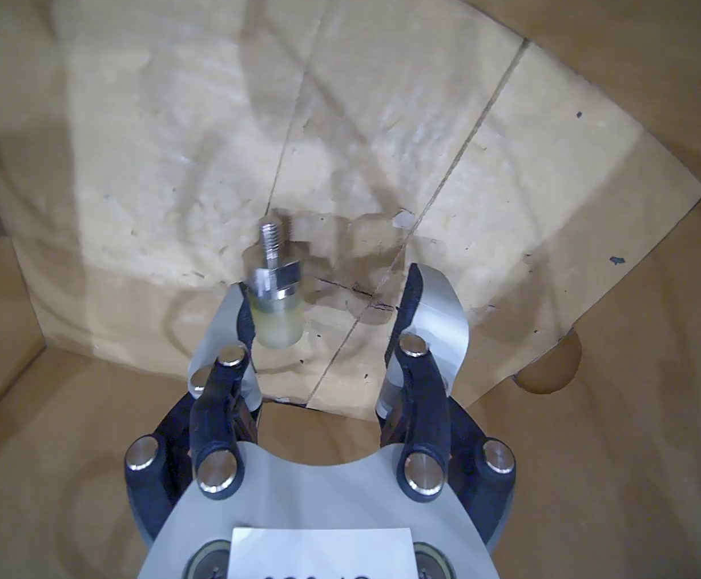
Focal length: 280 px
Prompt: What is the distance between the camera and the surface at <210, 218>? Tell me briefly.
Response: It's roughly 0.52 m from the lens.

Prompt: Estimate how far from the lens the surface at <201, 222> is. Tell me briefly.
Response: Depth: 0.52 m.

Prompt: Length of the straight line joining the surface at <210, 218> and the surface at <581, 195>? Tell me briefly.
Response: Roughly 0.72 m.

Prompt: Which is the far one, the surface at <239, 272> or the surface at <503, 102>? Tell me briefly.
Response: I think the surface at <239, 272>.

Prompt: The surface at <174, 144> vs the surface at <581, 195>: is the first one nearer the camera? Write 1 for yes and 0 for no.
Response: 1

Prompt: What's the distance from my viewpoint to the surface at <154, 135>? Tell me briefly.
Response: I'd say 0.42 m.

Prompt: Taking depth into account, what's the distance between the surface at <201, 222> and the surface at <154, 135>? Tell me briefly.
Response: Roughly 0.16 m.

